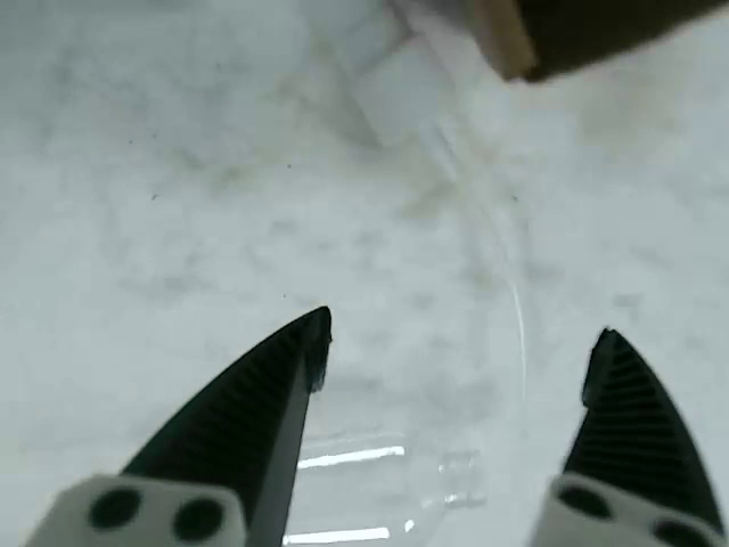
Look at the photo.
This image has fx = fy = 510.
> Is it the case that the surface at (502, 423) is closer to the camera than the surface at (214, 497)?
No.
> Judging from the image, how far is the surface at (214, 497) from the surface at (256, 251) in inches? No need to be exact.
4 in.
> Order the surface at (365, 67) and the surface at (256, 251) by distance to the camera: which is closest?
The surface at (365, 67).
> How far away from the viewer does the surface at (186, 312) sit in inches? No need to be exact.
7 in.
> In three-dimensional space, how far apart are the surface at (502, 423) and the surface at (592, 215) in inches? No need to be exact.
3 in.
> Would you say the surface at (592, 215) lies more than 15 in from where the camera is?
No.
